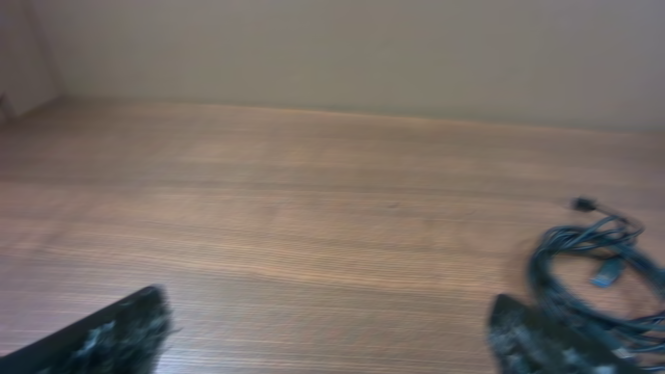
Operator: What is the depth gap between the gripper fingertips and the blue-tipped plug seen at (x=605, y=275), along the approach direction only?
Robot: 16.6 cm
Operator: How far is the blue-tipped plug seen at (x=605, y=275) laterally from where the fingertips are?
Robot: 24.7 cm to the right
